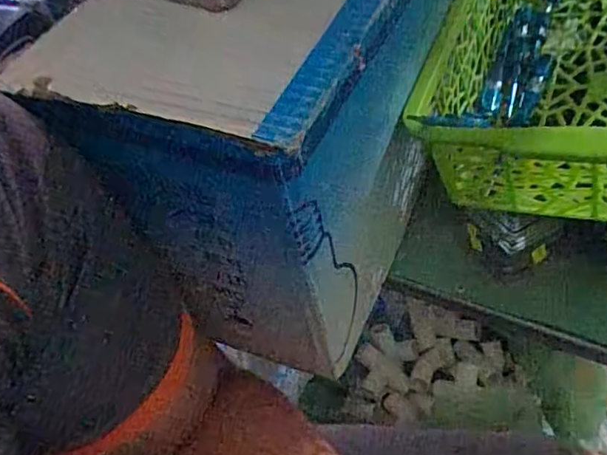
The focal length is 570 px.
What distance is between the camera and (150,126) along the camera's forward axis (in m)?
0.240

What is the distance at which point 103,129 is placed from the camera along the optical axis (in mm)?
254

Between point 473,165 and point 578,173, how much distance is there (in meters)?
0.060

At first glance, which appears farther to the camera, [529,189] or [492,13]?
[492,13]

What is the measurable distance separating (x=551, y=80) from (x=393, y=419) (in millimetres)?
425

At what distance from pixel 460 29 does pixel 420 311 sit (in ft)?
1.255

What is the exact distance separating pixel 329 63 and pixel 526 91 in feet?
0.784

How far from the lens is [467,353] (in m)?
0.694

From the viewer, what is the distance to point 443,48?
0.379 metres

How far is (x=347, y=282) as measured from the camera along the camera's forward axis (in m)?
0.335

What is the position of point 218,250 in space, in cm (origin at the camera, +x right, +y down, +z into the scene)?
(-4.2, 1.1, 30.2)

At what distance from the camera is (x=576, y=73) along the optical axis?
425 millimetres

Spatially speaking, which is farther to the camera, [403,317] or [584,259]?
[403,317]

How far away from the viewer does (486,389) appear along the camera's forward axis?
638 mm

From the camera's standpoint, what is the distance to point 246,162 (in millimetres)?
233

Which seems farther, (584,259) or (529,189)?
(584,259)

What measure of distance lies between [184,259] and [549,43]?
13.51 inches

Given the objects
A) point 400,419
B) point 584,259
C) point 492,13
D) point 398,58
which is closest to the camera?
point 398,58

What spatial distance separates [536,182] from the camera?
12.81 inches

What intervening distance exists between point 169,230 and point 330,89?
11.9cm

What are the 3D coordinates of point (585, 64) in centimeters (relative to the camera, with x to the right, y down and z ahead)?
(22.3, -12.8, 42.6)

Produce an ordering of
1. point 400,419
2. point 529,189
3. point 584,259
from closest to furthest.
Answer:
point 529,189, point 584,259, point 400,419

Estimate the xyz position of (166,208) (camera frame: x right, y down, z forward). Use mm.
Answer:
(-65, -10, 288)
